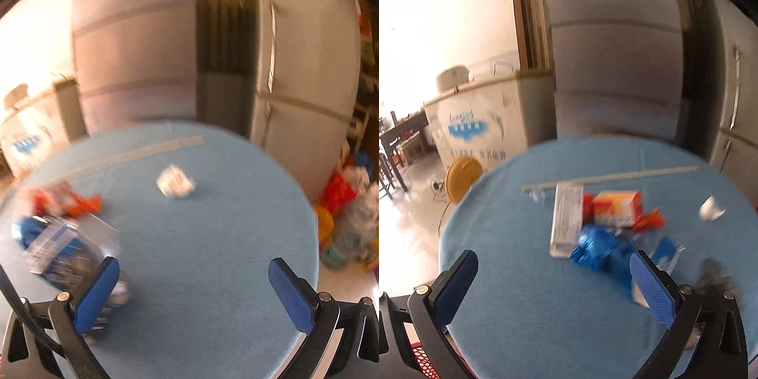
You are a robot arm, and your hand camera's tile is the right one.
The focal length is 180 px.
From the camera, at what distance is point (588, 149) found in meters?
0.594

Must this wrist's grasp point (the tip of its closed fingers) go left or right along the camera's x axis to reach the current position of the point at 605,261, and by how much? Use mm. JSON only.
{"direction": "right", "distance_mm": 65}

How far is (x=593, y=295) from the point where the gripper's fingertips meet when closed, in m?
0.152

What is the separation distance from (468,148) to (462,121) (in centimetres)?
22.0

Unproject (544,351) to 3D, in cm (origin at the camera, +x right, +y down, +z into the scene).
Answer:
(-2.4, 20.4, 15.5)

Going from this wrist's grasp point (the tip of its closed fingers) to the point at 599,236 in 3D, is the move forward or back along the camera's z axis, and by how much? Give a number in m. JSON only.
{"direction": "forward", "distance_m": 0.111}

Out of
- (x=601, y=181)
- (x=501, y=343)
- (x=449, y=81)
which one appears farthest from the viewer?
(x=449, y=81)

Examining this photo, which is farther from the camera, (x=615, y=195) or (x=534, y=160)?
(x=534, y=160)

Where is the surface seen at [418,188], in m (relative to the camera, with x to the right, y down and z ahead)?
(-1.722, -0.035, 1.528)

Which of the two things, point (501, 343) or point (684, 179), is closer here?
point (501, 343)

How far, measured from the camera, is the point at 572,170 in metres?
0.490

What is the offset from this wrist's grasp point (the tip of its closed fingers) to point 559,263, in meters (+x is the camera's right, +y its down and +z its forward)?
(-0.001, 0.074, 0.140)

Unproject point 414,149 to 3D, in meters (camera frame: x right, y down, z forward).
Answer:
(-2.681, -0.764, 2.212)

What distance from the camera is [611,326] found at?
18.2cm

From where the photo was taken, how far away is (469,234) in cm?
31.0

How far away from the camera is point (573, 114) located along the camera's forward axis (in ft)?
2.592

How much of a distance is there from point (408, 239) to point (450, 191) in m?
0.692

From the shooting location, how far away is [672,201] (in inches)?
14.88

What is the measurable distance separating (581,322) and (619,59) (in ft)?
2.694

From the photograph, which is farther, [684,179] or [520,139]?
[520,139]

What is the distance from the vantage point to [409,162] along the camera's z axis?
2.150 metres

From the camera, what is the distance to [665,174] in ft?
1.539

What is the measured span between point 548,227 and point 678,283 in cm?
25.8

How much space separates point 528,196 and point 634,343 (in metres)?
0.357

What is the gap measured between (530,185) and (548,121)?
89.0 cm

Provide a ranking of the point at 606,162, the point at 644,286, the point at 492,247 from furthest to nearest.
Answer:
the point at 606,162
the point at 492,247
the point at 644,286

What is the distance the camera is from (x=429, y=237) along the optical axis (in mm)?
995
